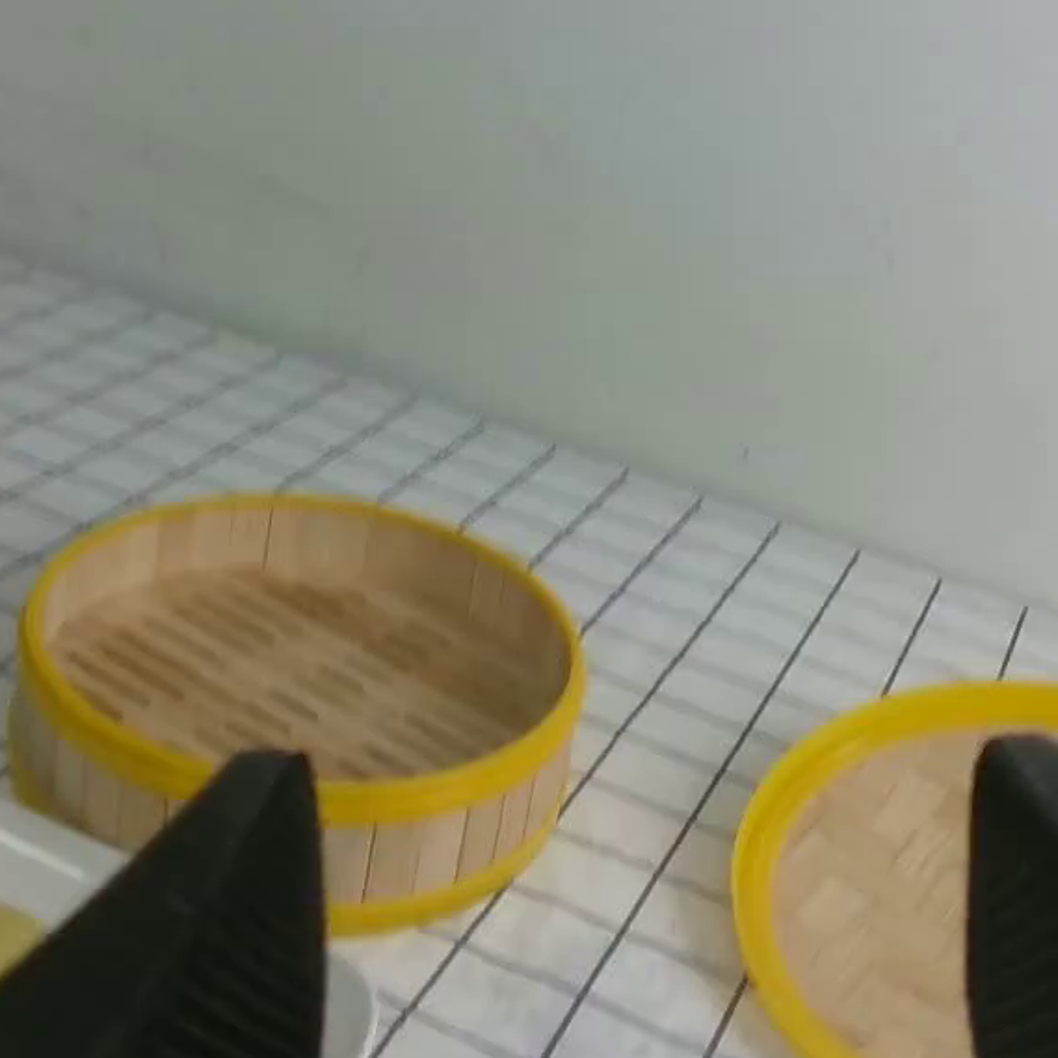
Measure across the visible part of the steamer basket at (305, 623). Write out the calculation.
Actual span ≈ 22.5 cm
Opposite edges: (36, 589), (562, 795)
Span in pixels = √((562 - 36)² + (795 - 589)²) = 565 px
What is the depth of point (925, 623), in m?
0.906
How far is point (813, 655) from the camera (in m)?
0.857
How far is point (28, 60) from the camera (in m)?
1.113
